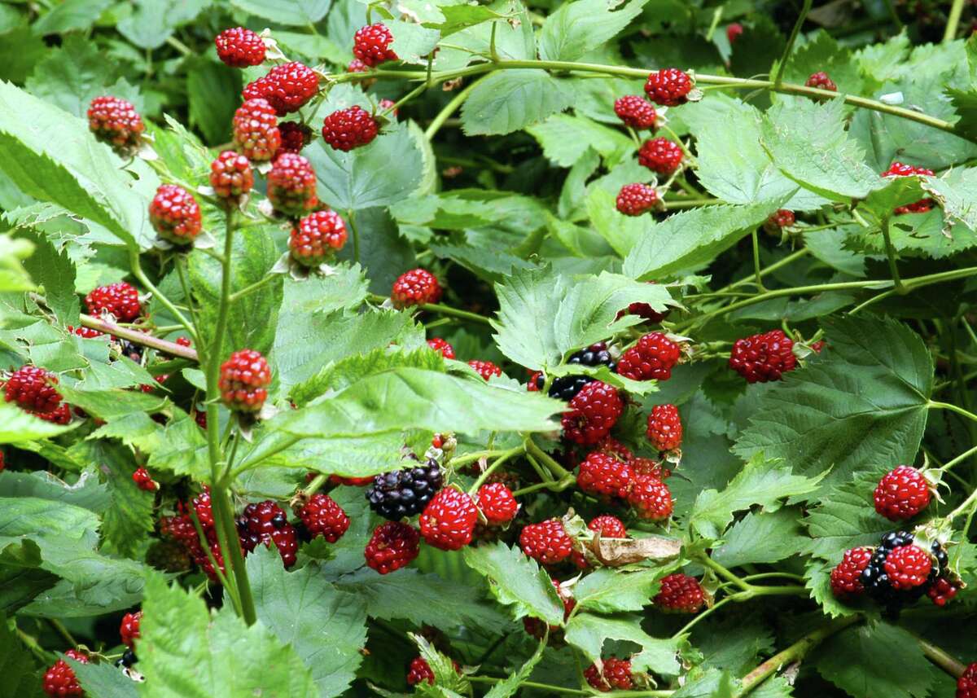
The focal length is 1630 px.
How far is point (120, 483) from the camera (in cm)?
44.8
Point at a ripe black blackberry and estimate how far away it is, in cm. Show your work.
Pixel: (405, 491)
Endpoints: (370, 507), (440, 474)
Span in the image = sqrt((440 - 370)^2 + (507 - 474)^2) = 77 px
True span ≈ 2.0 cm
Depth = focal length * true span / span in the image = 1630 * 2.0 / 77 = 42.3 cm
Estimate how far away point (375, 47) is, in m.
0.504
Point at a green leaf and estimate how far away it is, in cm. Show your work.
Pixel: (847, 401)
Endpoints: (743, 457), (927, 351)
Span in the image = sqrt((927 - 743)^2 + (457 - 351)^2) = 212 px
True span ≈ 6.1 cm
Depth = focal length * true span / span in the image = 1630 * 6.1 / 212 = 46.9 cm
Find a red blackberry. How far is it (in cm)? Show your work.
Pixel: (284, 87)
Endpoints: (241, 95), (317, 81)
Span in the image = sqrt((317 - 241)^2 + (95 - 81)^2) = 77 px
True span ≈ 2.2 cm
Depth = focal length * true span / span in the image = 1630 * 2.2 / 77 = 46.6 cm
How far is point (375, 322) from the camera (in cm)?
42.8
